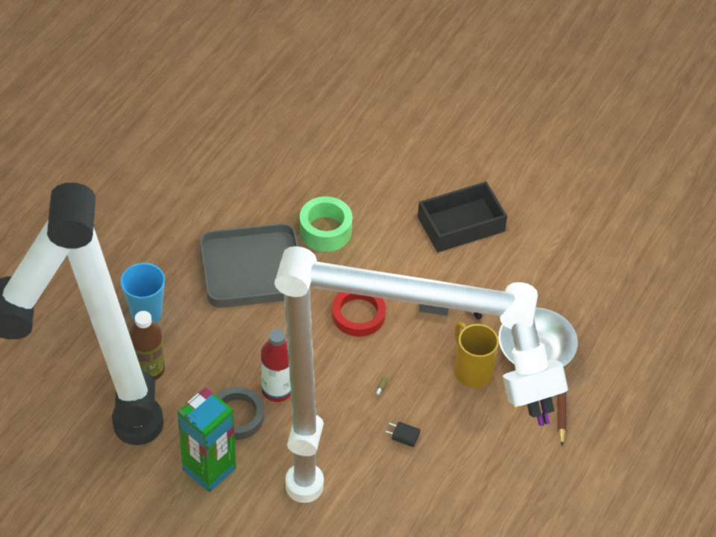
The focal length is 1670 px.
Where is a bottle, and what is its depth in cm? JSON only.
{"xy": [148, 344], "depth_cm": 311.8}
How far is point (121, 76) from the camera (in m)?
3.70
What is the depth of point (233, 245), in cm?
341.7
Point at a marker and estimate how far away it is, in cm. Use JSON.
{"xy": [561, 415], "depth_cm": 317.6}
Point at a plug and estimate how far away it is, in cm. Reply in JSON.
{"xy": [404, 433], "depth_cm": 313.6}
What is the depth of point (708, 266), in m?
3.43
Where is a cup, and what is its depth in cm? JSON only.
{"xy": [144, 289], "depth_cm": 329.7}
